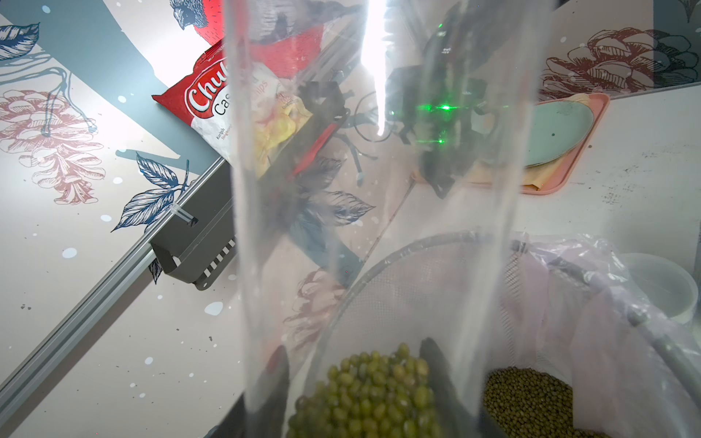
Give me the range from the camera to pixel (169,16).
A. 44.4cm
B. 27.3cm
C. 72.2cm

A. 44.4cm

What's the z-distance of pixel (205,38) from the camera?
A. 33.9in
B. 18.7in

B. 18.7in

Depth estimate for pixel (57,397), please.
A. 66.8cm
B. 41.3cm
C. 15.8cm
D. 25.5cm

B. 41.3cm

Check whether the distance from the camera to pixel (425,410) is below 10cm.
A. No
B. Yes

B. Yes

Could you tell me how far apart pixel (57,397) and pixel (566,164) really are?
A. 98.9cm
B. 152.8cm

A. 98.9cm

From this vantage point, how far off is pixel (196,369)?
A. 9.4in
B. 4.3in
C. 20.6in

C. 20.6in

